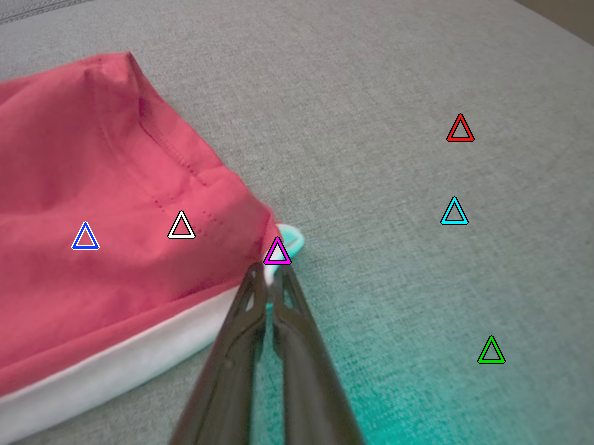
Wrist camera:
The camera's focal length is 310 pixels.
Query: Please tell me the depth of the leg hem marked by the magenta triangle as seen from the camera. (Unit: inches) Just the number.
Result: 3.8
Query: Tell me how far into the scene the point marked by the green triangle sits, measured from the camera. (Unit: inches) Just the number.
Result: 3.7
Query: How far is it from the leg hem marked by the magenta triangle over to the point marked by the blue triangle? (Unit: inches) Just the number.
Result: 2.6
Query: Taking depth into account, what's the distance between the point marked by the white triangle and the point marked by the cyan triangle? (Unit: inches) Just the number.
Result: 4.0
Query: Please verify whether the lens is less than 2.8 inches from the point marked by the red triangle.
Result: No.
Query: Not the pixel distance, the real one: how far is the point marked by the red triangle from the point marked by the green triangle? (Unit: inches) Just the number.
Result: 3.9
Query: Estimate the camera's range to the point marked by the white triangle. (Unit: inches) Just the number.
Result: 4.0
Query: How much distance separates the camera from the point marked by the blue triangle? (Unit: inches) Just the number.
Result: 3.8
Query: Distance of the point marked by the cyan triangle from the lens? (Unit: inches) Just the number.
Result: 4.8
